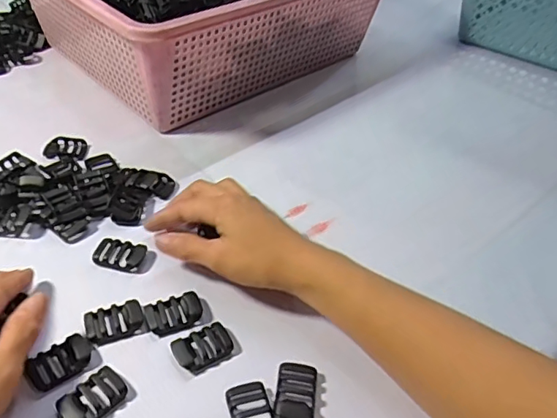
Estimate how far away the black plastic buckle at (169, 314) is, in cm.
36.8
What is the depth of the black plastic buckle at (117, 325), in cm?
36.0
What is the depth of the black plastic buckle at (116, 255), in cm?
40.8
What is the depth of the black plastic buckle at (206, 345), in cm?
35.0
